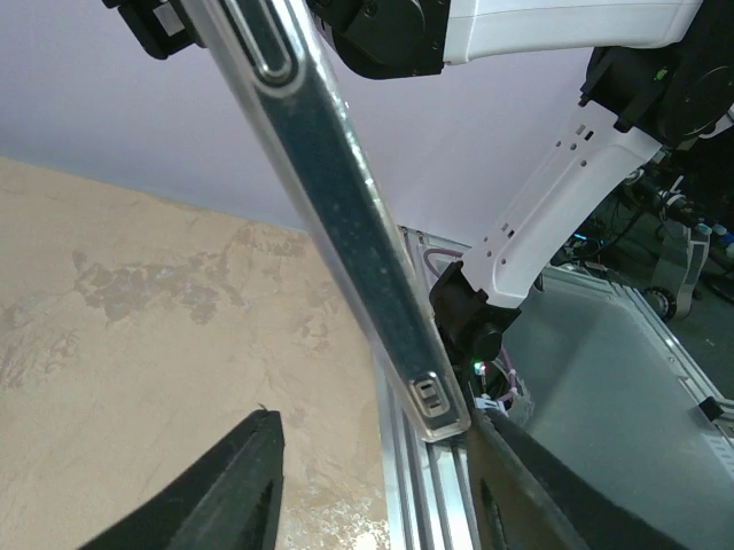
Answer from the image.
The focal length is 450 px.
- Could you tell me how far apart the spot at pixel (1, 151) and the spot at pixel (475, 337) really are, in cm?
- About 71.3 centimeters, straight-line.
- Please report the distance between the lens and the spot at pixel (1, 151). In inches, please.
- 25.4 inches or so.
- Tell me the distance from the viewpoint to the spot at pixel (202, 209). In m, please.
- Approximately 0.648 meters.
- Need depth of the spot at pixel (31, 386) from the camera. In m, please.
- It's roughly 0.374 meters from the lens.
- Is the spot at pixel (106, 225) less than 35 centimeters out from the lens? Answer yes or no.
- No
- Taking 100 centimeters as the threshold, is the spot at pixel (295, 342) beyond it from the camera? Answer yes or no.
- No
